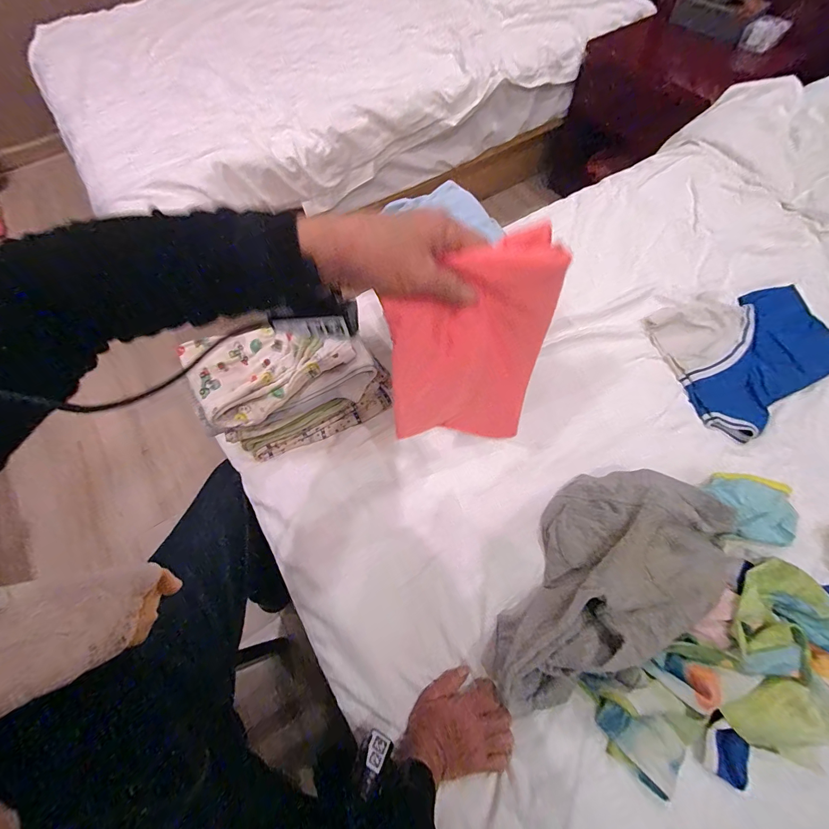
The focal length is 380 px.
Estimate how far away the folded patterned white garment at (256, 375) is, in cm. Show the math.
Edges: (191, 390), (356, 348)
Actual size ~ 26.4 cm
Size in pixels = sqrt((356 - 191)**2 + (390 - 348)**2) = 170 px
Depth = focal length * actual size / size in pixels = 380 * 26.4 / 170 = 59.0 cm
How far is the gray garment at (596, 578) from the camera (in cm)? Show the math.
Edges: (490, 678), (727, 506)
Actual size ~ 38.9 cm
Size in pixels = sqrt((727 - 490)**2 + (678 - 506)**2) = 293 px
Depth = focal length * actual size / size in pixels = 380 * 38.9 / 293 = 50.5 cm
